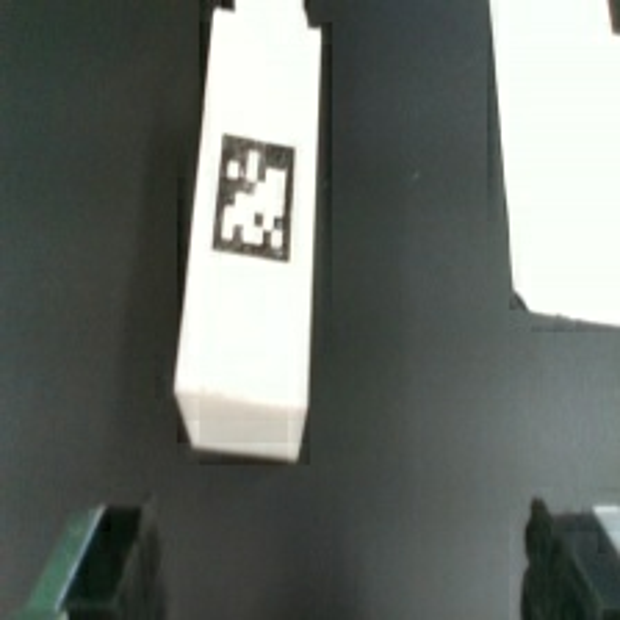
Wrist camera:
### Depth to the spot at [87, 112], please. I need it in inches. Digits only.
5.7

### Which of these two is further from the camera: the spot at [220, 197], the spot at [20, 272]?
spot at [20, 272]

### Report the depth value at the spot at [114, 247]. I need it in inches. Digits only.
5.3

### How far from the spot at [220, 197] is the spot at [114, 247]? I need it in inches. Digits only.
1.8

### Which is closer to where the photo was taken from, the spot at [112, 380] or the spot at [435, 236]?
spot at [112, 380]

### Tell me the distance from the camera to the spot at [527, 405]. I need it in inches. Digits only.
5.4

